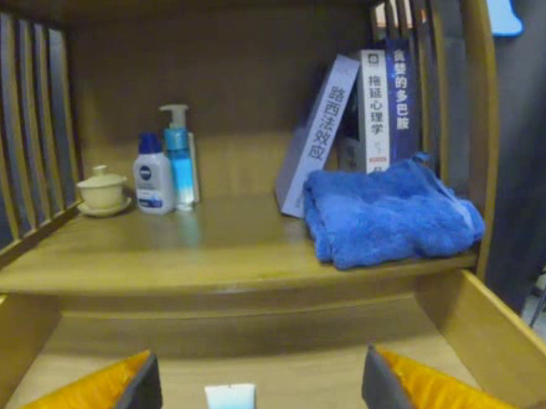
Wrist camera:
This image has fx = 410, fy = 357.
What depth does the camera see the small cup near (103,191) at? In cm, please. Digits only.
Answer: 58.7
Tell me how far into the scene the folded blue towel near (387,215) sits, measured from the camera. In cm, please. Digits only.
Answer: 37.5
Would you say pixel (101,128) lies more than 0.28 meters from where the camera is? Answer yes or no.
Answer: Yes
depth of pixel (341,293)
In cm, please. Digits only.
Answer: 51.9
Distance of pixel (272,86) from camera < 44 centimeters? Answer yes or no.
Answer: No
